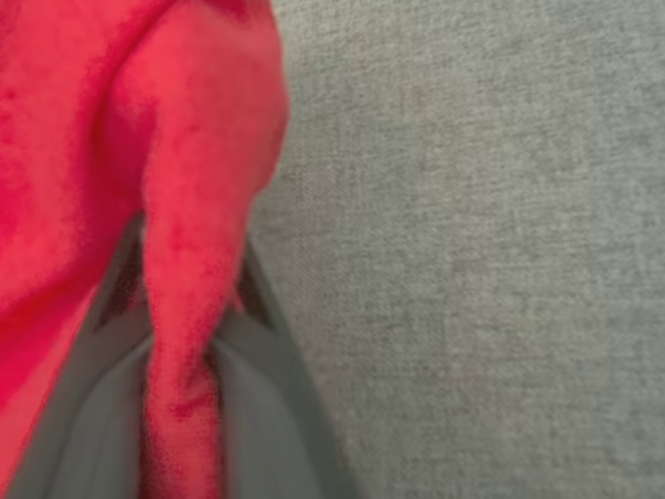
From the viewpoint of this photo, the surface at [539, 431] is 4.7 inches away.
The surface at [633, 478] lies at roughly 4.5 inches from the camera.
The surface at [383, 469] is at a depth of 4.8 inches.
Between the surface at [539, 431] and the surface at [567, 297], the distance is 0.9 inches.
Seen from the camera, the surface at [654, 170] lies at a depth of 5.0 inches.
